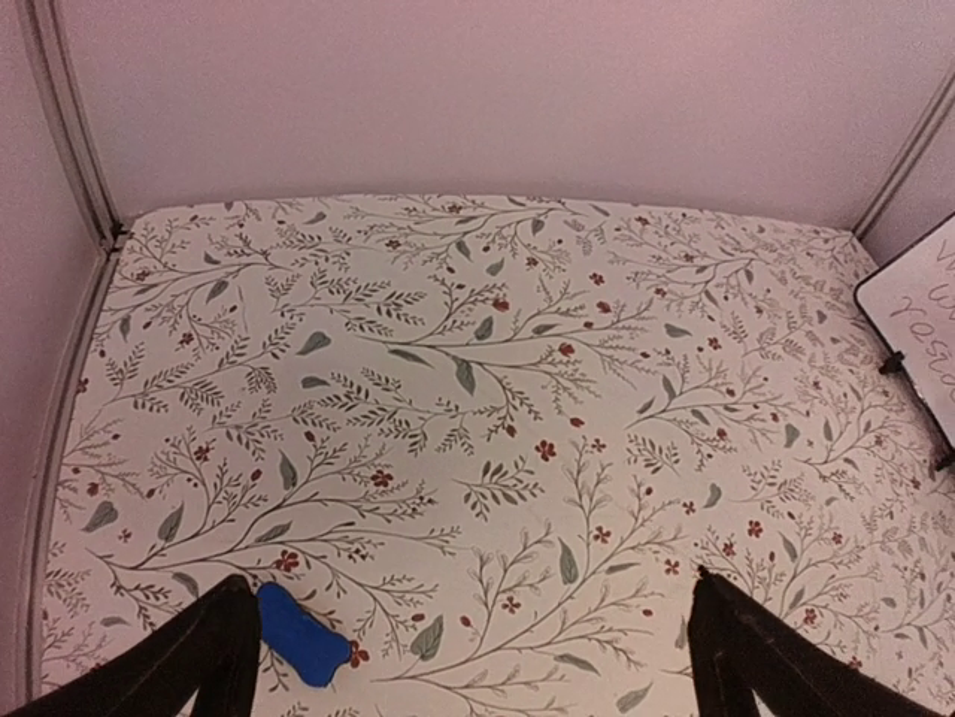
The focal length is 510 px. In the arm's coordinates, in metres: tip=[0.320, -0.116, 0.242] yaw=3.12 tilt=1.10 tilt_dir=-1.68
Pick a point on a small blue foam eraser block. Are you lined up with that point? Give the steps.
Small blue foam eraser block: pixel (317, 650)
Going straight down, the gripper lands at: (413, 657)
Error right in the picture: about -0.059 m
Error up in the picture: about -0.002 m
Picture right, in the arm's axes = (cos(yaw), sin(yaw)) = (cos(3.12), sin(3.12)) = (-1.000, 0.022)
Picture up, in the arm's axes = (-sin(yaw), cos(yaw)) = (-0.022, -1.000)
Move = error right * picture right + error up * picture up = -0.059 * (-1.000, 0.022) + (-0.002) * (-0.022, -1.000) = (0.059, 0.001) m
Target = tip + move = (0.320, -0.116) + (0.059, 0.001) = (0.379, -0.115) m
Length of the move = sqrt(0.059^2 + 0.001^2) = 0.059 m
Lined up (within 0.02 m)? 0.059 >= 0.02, so no
